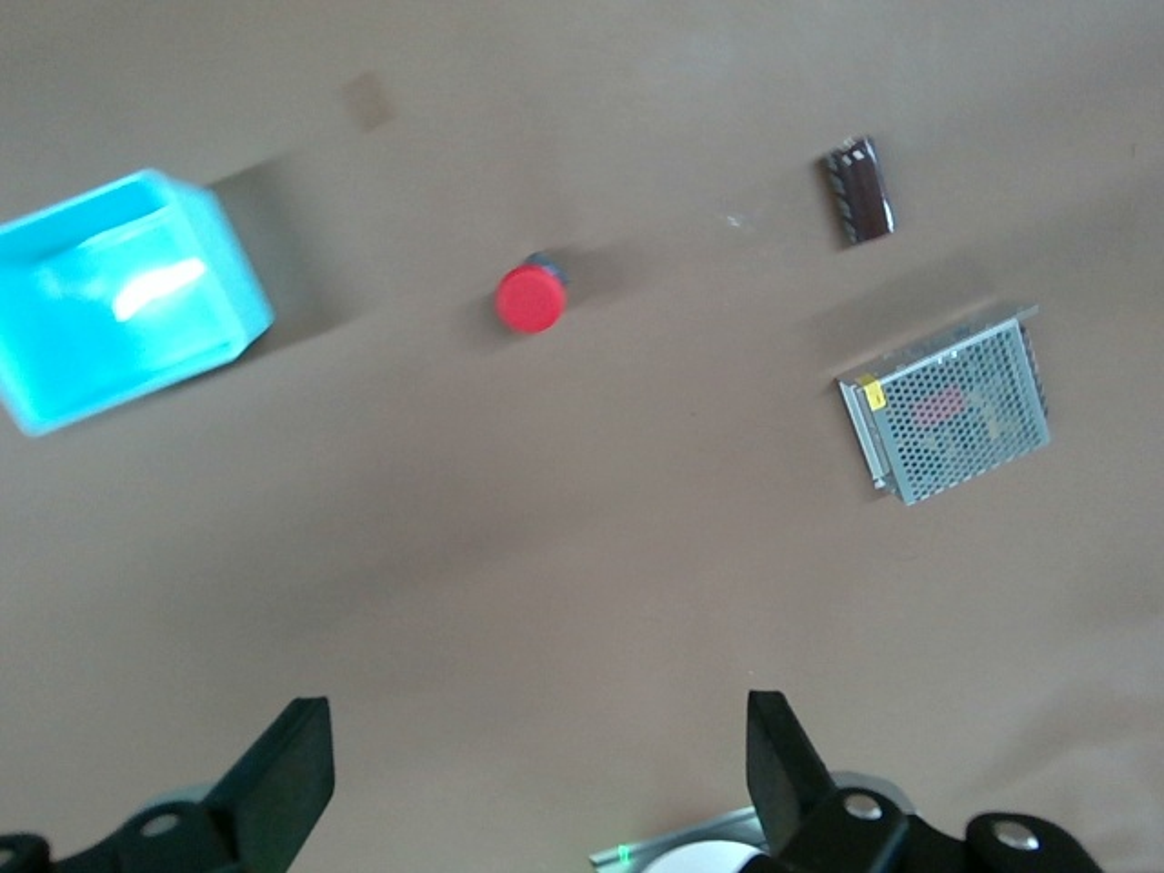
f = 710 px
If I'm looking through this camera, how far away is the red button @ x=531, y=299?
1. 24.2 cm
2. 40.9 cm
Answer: 2.
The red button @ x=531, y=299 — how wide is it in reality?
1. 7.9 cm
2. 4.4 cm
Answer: 2.
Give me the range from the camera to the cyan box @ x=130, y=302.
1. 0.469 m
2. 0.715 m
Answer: 1.
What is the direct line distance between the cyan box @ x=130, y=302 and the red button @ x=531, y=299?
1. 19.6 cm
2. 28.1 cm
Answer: 2.
